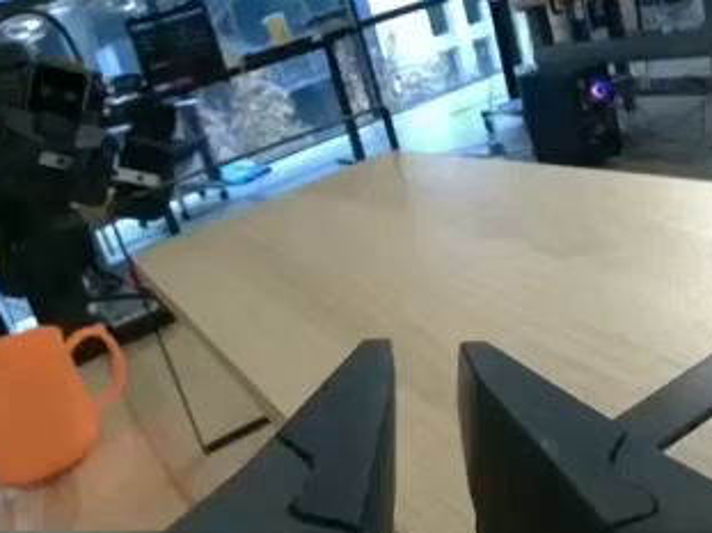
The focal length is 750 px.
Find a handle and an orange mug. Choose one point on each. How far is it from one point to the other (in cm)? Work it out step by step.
Handle: pixel (92, 330), depth ~ 67.6 cm
Orange mug: pixel (21, 403), depth ~ 51.0 cm
Offset across the image ~ 3.4 cm
Depth offset = 67.6 - 51.0 = 16.6 cm
Total distance = sqrt(offset across the image**2 + depth offset**2) = sqrt(3.4**2 + 16.6**2) = 16.9 cm
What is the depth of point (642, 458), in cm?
7.1
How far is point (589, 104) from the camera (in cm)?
369.7
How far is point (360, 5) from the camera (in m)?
5.078
